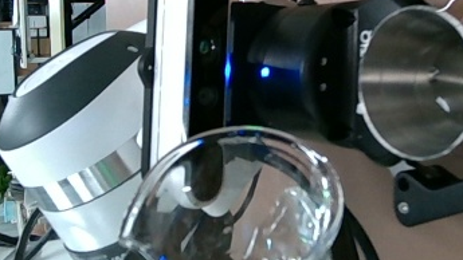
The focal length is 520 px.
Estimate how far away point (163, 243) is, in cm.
14.1
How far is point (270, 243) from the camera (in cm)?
15.0
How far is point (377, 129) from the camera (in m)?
0.195
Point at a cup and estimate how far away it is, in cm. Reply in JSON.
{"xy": [236, 213], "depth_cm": 15.4}
